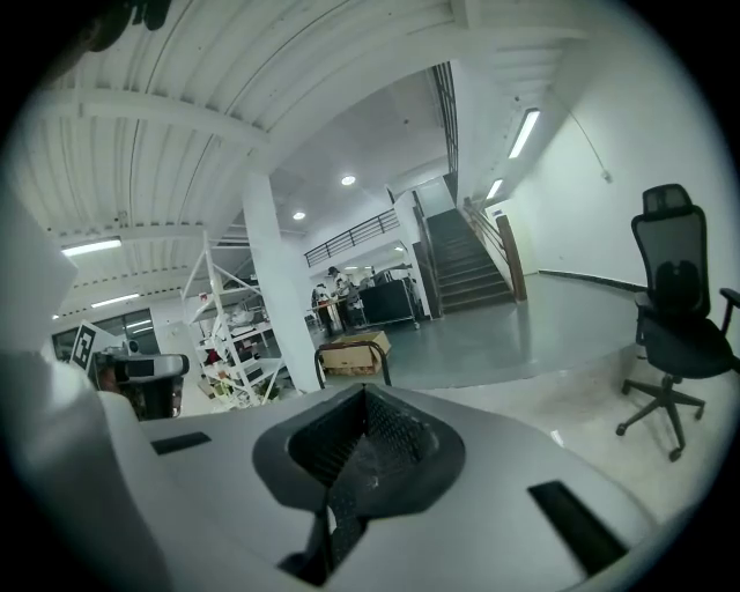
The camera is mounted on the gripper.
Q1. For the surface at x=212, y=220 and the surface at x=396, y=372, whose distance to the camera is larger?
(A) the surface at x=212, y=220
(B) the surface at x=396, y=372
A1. (A)

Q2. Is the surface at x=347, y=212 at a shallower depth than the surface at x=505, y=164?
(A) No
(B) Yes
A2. (A)

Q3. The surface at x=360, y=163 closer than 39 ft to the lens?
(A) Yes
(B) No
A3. (A)

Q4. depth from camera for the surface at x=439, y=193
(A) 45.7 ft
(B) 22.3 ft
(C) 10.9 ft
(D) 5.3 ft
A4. (B)

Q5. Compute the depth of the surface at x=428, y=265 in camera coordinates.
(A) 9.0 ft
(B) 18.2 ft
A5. (A)

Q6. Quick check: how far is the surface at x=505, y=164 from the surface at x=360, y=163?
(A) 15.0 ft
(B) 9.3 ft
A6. (A)

